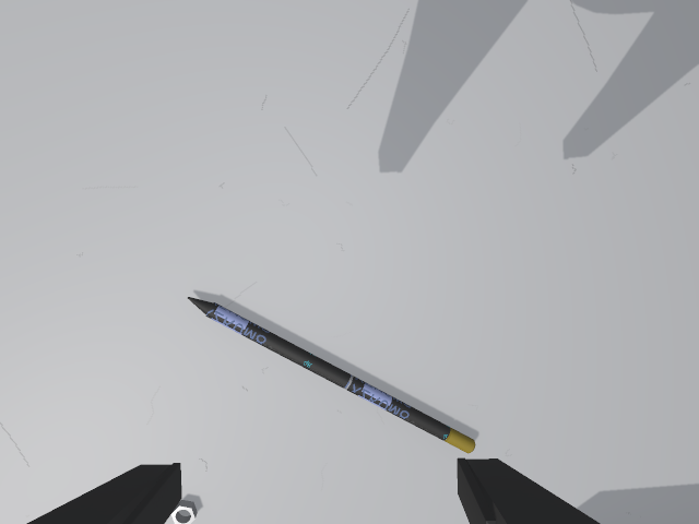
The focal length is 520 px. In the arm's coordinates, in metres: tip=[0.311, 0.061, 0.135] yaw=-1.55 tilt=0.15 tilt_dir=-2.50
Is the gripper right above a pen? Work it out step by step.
Pen: at (333, 374)
Where the gripper would land: (313, 328)
Offset right in the image ≈ 0.009 m
Offset up in the image ≈ -0.020 m
Image right, in the arm's axes = (cos(yaw), sin(yaw)) = (cos(-1.55), sin(-1.55)) = (0.021, -1.000)
Image up, in the arm's axes = (-sin(yaw), cos(yaw)) = (1.000, 0.021)
Move = offset right × image right + offset up × image up = 0.009 × (0.021, -1.000) + (-0.020) × (1.000, 0.021) = (-0.020, -0.009) m
New position = tip + move = (0.311, 0.061) + (-0.020, -0.009) = (0.291, 0.052) m
Distance to move = √((-0.020)² + (-0.009)²) = 0.022 m
Lined up (within 0.02 m)? 0.022 ≥ 0.02, so no
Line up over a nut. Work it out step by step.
Nut: at (187, 507)
Where the gripper would land: (313, 328)
Offset right in the image ≈ -0.061 m
Offset up in the image ≈ -0.080 m
Image right, in the arm's axes = (cos(yaw), sin(yaw)) = (cos(-1.55), sin(-1.55)) = (0.021, -1.000)
Image up, in the arm's axes = (-sin(yaw), cos(yaw)) = (1.000, 0.021)
Move = offset right × image right + offset up × image up = -0.061 × (0.021, -1.000) + (-0.080) × (1.000, 0.021) = (-0.081, 0.059) m
New position = tip + move = (0.311, 0.061) + (-0.081, 0.059) = (0.230, 0.120) m
Distance to move = √((-0.081)² + 0.059²) = 0.100 m
Lined up already (within 0.02 m)? 0.100 ≥ 0.02, so no
